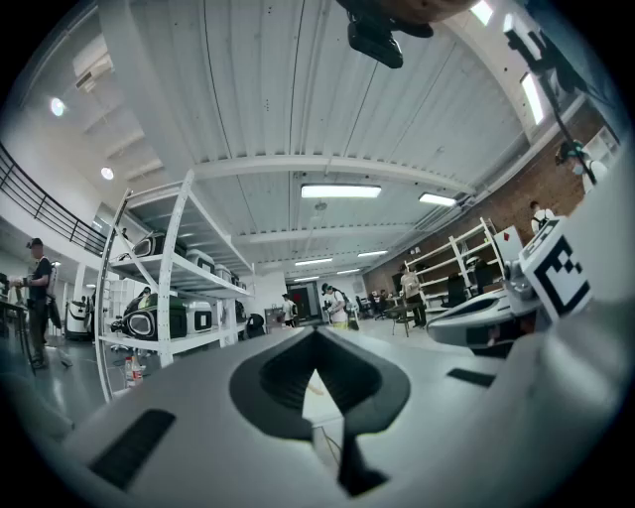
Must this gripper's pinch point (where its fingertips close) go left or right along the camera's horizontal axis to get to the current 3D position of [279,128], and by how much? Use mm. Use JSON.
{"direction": "left", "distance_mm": 406}

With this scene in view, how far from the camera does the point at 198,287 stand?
1248mm

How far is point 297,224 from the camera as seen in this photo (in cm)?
322.1

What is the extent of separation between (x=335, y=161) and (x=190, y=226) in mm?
1751

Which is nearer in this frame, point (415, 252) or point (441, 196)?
point (441, 196)

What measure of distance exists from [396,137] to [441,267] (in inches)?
162.25

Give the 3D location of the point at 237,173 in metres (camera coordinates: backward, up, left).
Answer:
(-1.509, 0.963, 0.923)

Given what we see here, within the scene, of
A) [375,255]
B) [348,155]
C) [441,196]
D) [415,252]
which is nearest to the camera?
[348,155]

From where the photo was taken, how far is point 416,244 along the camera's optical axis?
4.824 m

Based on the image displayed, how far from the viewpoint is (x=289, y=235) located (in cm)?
336.1

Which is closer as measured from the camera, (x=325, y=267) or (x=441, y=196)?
(x=441, y=196)

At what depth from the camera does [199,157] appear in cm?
131.8

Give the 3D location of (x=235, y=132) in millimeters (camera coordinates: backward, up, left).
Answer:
(-1210, 1307, 858)

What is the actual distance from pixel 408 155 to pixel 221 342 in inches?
161.55

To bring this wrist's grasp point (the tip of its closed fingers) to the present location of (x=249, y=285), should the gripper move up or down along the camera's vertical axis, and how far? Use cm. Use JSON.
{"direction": "down", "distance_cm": 102.3}

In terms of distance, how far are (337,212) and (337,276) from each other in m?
3.462

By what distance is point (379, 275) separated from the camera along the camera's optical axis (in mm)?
5676

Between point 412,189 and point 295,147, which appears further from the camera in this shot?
point 412,189

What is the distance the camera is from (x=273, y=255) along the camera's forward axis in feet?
14.933

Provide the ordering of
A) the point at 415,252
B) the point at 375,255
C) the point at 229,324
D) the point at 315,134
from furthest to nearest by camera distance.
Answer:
the point at 375,255, the point at 415,252, the point at 229,324, the point at 315,134

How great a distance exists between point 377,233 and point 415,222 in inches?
55.86

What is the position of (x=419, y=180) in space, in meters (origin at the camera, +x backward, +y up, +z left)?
(-2.083, 1.271, -1.737)

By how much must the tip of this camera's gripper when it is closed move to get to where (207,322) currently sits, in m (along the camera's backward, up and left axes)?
(-0.873, -0.492, 0.876)

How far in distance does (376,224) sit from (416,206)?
1.122 meters

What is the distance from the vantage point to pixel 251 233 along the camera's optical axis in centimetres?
318.0

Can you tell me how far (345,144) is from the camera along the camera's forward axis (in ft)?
5.279

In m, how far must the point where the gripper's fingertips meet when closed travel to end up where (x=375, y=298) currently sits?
5.985
